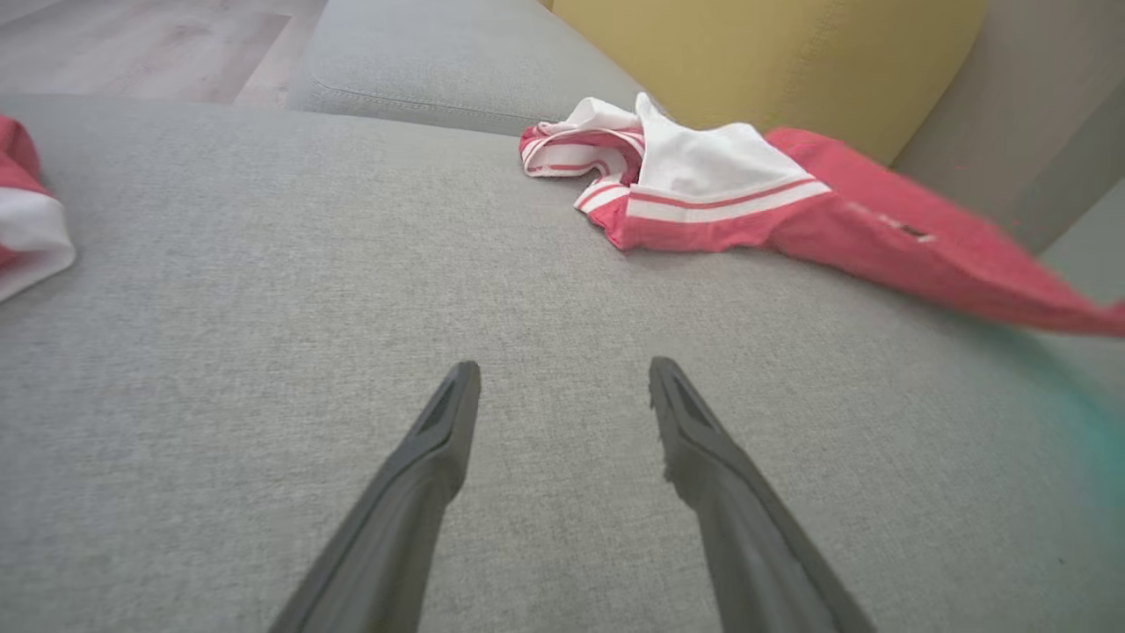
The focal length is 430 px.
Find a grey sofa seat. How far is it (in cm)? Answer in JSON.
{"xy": [470, 64], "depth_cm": 55.2}
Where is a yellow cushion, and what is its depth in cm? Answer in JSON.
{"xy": [830, 67], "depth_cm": 53.9}
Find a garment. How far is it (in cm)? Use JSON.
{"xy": [716, 190], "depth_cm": 26.8}
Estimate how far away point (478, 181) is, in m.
0.28
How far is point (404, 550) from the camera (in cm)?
6.3
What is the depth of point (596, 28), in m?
1.04
